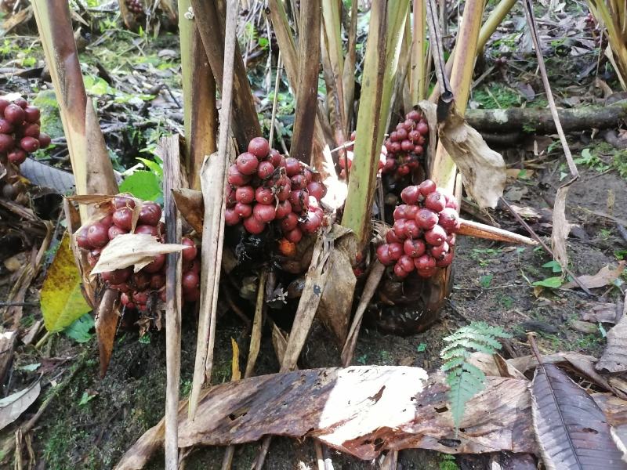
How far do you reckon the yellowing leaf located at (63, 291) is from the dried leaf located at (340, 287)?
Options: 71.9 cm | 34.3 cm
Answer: 34.3 cm
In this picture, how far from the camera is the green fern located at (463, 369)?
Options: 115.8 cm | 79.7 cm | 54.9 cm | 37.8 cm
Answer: 54.9 cm
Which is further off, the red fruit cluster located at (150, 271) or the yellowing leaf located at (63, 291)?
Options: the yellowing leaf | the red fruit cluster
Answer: the yellowing leaf
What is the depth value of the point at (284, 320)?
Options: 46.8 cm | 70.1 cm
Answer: 70.1 cm
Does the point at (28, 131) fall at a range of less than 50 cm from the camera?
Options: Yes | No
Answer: No
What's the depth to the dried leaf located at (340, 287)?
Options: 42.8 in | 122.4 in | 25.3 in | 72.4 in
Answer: 25.3 in
